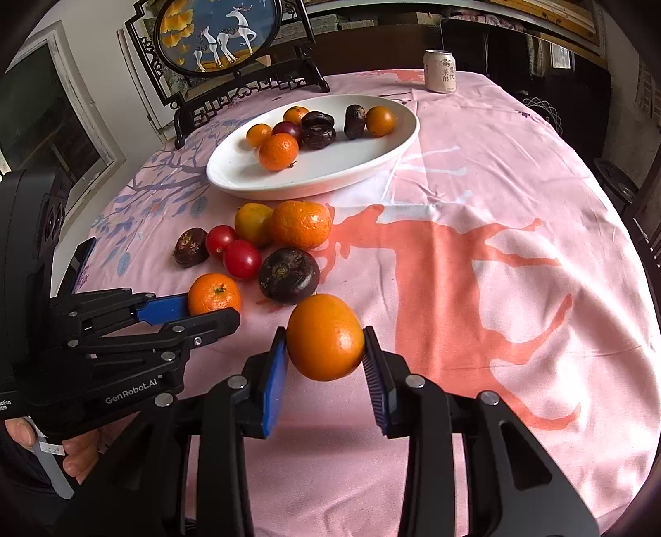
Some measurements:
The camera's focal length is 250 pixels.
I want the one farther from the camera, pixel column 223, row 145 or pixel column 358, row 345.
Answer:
pixel column 223, row 145
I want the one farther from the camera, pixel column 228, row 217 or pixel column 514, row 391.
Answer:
pixel column 228, row 217
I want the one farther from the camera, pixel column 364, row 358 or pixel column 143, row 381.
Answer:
pixel column 364, row 358
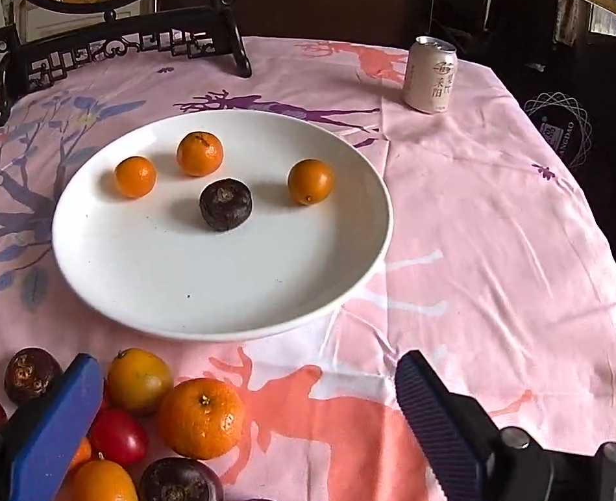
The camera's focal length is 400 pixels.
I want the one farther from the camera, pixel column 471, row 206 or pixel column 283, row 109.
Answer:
pixel column 283, row 109
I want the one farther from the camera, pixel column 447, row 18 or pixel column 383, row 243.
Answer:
pixel column 447, row 18
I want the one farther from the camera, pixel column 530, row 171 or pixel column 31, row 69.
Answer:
pixel column 31, row 69
